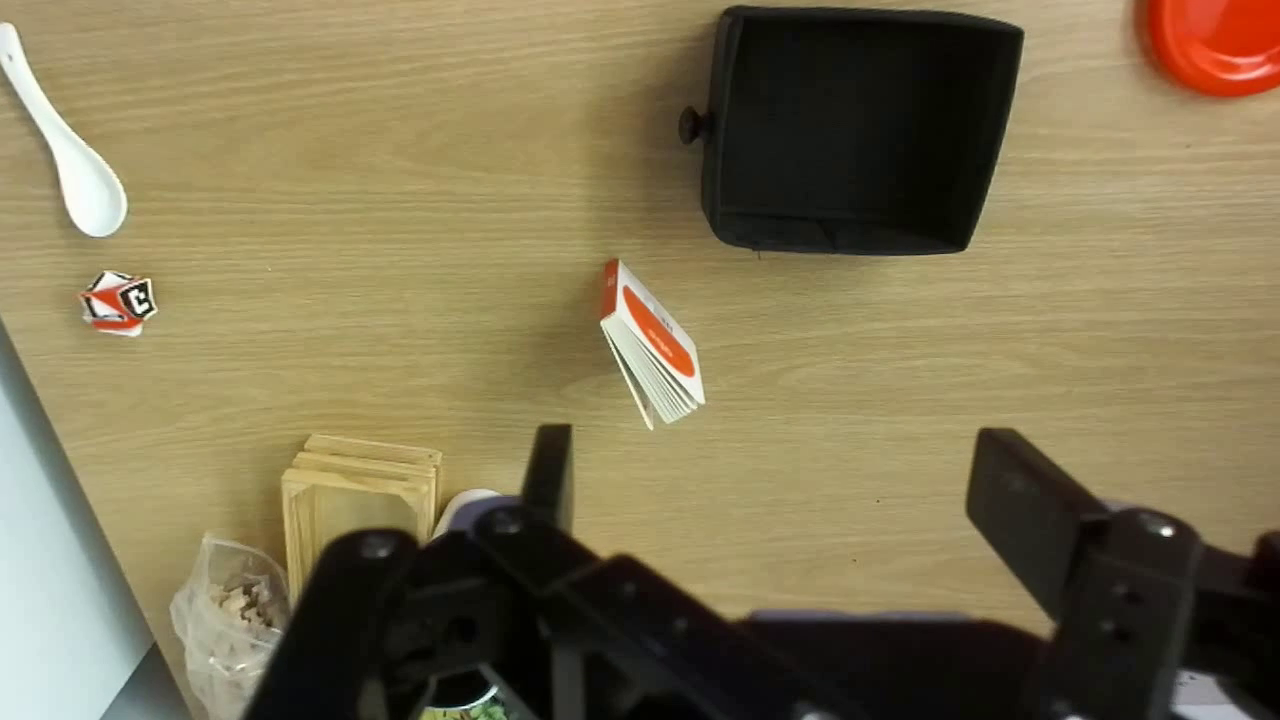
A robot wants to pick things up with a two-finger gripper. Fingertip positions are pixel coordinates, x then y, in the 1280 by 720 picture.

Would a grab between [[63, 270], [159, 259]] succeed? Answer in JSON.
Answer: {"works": false, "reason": "slips"}

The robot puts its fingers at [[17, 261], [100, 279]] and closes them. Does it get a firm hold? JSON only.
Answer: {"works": false, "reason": "finger_hits_object"}

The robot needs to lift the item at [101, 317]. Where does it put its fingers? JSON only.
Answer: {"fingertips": [[74, 283], [181, 320]]}

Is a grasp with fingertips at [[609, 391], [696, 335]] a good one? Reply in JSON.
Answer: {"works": true}

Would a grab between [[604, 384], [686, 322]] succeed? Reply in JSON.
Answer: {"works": true}

